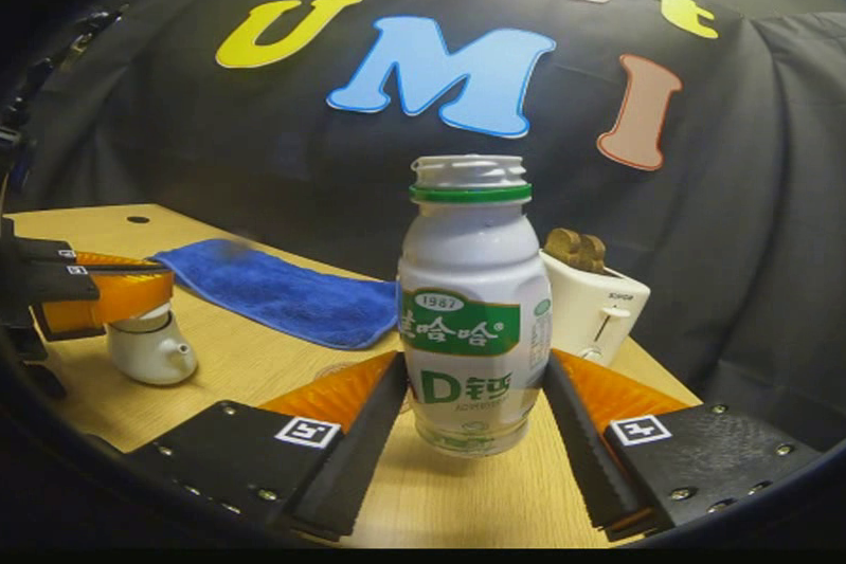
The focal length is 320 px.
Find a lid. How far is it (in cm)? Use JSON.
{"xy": [472, 179], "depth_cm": 9.9}
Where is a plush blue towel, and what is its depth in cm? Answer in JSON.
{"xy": [336, 311], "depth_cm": 33.2}
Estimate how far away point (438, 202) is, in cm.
10.0
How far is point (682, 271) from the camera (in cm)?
54.2
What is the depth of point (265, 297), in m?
0.318
